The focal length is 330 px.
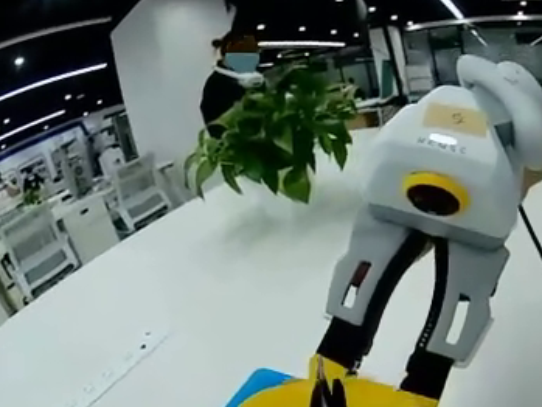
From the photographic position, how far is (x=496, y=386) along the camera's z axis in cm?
22.3

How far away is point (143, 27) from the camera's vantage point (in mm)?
2942

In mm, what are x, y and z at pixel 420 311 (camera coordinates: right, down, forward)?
(186, 136, 367)

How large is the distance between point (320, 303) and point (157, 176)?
8.907 ft

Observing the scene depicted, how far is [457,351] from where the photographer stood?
12.5cm

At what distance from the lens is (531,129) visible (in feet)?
0.314

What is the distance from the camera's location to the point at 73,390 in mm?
380

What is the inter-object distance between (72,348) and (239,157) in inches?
20.15

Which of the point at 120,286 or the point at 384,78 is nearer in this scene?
the point at 120,286

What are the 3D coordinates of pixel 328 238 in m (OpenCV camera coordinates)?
(0.113, 0.069, 0.639)

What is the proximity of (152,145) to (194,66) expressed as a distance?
975 mm

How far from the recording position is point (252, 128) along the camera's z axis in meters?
0.675

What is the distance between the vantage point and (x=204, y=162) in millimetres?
696

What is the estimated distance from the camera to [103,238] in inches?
97.03

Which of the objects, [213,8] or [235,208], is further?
[213,8]

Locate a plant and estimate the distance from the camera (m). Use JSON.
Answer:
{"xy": [281, 135], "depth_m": 0.616}

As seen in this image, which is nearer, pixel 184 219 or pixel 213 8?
pixel 184 219
